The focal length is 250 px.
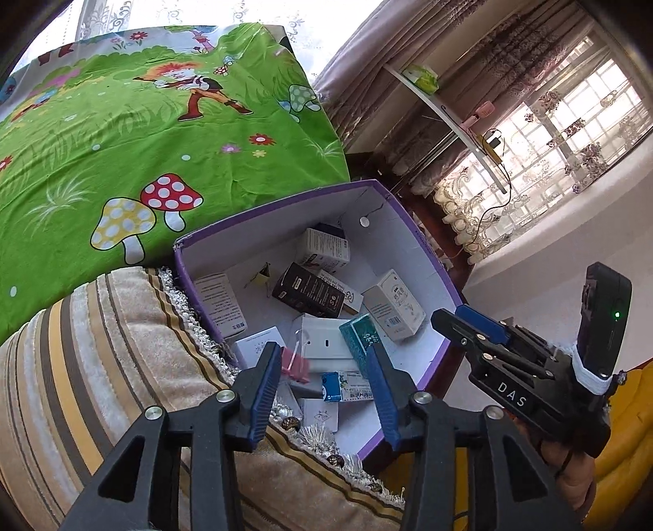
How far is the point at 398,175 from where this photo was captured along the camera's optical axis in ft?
4.95

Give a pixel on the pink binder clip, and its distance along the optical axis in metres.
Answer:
(296, 364), 0.252 metres

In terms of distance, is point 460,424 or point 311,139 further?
point 311,139

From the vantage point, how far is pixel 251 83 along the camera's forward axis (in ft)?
1.03

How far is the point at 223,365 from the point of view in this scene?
14.3cm

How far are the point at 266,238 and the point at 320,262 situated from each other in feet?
0.29

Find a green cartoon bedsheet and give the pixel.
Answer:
(123, 143)

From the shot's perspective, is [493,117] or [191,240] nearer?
[191,240]

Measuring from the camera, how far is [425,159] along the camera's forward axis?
1.08 meters

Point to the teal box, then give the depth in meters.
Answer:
(361, 339), 0.283 meters

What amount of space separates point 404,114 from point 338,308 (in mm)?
1485

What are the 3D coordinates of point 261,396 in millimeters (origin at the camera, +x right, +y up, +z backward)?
(-22, -41, -82)

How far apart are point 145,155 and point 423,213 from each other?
1.76m

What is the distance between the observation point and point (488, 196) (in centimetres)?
127.5

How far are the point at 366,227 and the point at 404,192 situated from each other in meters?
1.48

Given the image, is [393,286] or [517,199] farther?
[517,199]

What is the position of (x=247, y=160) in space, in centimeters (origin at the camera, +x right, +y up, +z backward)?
(-8.6, 14.2, -26.0)

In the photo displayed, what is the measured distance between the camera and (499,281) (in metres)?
1.18

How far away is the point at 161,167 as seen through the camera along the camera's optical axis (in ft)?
0.66

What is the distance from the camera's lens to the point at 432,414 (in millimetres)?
65

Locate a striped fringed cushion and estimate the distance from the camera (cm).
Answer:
(123, 368), 8.8 cm

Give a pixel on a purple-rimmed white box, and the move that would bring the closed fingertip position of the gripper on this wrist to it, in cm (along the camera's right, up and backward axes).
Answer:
(286, 204), offset (-3.8, 11.7, -12.7)
